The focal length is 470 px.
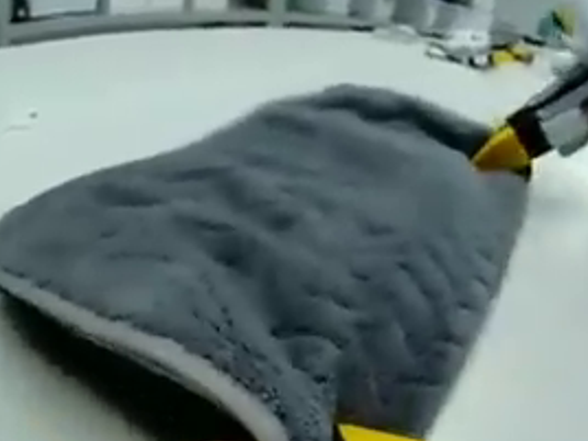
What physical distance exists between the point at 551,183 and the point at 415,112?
14.8 centimetres

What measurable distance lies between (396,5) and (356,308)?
4.085 m

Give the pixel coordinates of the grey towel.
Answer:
(268,240)

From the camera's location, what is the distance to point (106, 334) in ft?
0.395

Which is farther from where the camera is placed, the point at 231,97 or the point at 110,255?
the point at 231,97

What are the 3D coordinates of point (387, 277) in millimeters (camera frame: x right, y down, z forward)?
(35, 21, 172)

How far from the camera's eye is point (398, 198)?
0.743ft

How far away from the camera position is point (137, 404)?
0.137m

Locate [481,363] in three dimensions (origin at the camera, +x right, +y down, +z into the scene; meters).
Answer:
(0.075, 0.057, 0.170)

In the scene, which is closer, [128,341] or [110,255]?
[128,341]

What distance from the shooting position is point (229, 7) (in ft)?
9.278

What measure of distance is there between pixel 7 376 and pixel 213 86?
1.453 feet

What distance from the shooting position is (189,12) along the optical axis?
7.870 ft

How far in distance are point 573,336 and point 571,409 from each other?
5.0cm

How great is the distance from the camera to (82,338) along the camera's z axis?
159 mm

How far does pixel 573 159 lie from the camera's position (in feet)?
1.497

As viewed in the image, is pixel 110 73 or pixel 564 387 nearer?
pixel 564 387

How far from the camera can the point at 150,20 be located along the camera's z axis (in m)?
2.226
